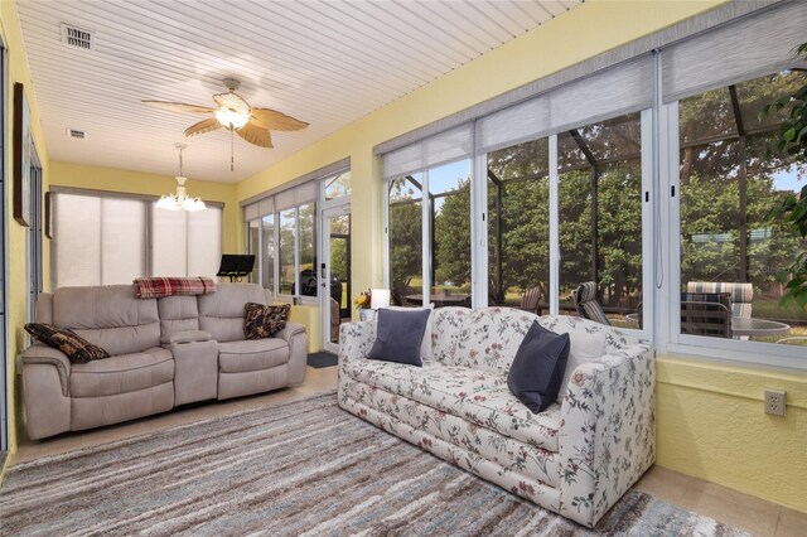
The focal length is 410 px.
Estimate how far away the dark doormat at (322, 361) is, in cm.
514.8
